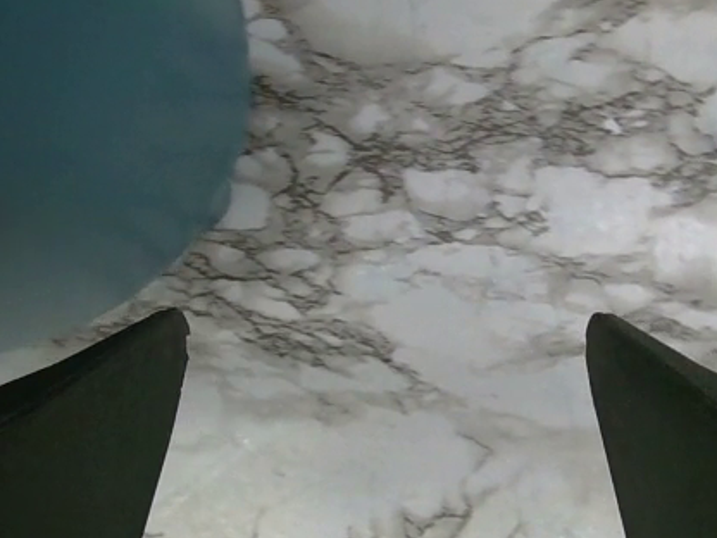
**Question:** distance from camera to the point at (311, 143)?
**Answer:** 12.1 inches

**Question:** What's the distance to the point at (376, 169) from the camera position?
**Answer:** 12.0 inches

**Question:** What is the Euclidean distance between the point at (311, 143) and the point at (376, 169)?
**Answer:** 1.3 inches

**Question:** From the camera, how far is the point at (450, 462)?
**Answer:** 11.9 inches

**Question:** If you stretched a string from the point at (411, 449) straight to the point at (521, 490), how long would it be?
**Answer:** 2.1 inches

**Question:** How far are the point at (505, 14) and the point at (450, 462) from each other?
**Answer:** 8.1 inches

